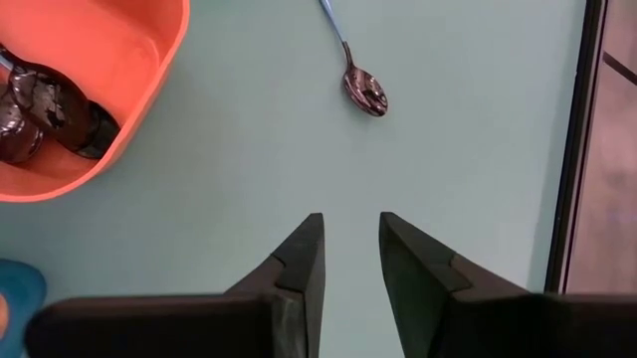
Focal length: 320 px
Comparing pixel (x=378, y=105) and pixel (x=619, y=146), the more distant object is pixel (x=619, y=146).
Seen from the camera, of the loose dark spoon @ (x=360, y=76) and pixel (x=94, y=144) the further one is the loose dark spoon @ (x=360, y=76).
Relative to the camera, pixel (x=222, y=186) is deeper than pixel (x=62, y=137) by 5.7cm.
Seen from the camera, pixel (x=330, y=162) lies at a depth of 28.5cm.
The distance from the loose dark spoon @ (x=360, y=76) to pixel (x=378, y=105) is 3.1cm.
